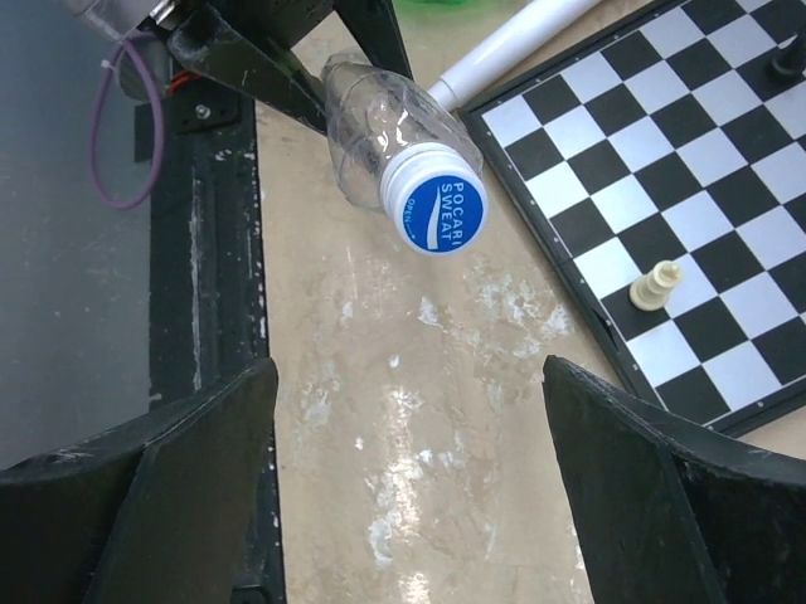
### To reach the chessboard located at (647, 147) from the image centre, should the gripper move away from or towards the image's right edge?
towards

### A robot reported the white cap located at (432, 191) as the more distant object compared with the white cylinder located at (542, 19). Was that report accurate?
no

### Would pulling the bottle located at (407, 164) toward the white cylinder located at (542, 19) mean dragging it to the left in the image?
no

### To wedge a folded napkin into the gap between the white cylinder located at (542, 19) and the bottle located at (407, 164), which side of the white cylinder located at (542, 19) should it go against, from the camera's view: right or left?
left

### Would the bottle located at (407, 164) need a longer hook than the white cylinder located at (542, 19) to pull it in to the camera?
no

